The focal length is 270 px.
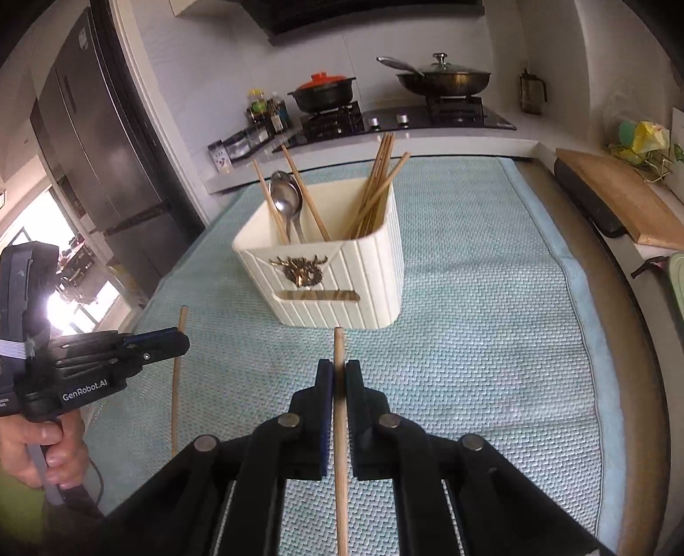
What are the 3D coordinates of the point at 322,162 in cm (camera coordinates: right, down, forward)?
(-5.3, -32.2, 70.2)

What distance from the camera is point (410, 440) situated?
6.7 centimetres

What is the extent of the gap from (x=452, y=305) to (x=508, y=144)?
522 mm

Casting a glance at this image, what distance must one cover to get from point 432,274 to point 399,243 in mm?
67

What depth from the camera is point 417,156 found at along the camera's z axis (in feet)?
2.061

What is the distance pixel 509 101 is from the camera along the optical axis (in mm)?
826

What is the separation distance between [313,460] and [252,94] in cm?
136.1

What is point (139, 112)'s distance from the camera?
569mm

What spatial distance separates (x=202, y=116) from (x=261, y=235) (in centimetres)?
84.4

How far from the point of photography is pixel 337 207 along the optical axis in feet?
1.104

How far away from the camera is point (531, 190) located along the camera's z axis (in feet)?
1.437

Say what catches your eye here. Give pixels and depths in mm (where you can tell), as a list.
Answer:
- teal woven mat (495, 342): 252 mm
- dark refrigerator (107, 144)

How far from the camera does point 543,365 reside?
0.697ft

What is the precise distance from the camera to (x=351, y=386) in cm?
10.0

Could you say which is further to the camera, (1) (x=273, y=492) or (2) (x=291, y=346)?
(2) (x=291, y=346)

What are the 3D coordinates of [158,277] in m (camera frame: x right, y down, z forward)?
(-1.018, -0.021, 1.262)

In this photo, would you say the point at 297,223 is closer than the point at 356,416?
No
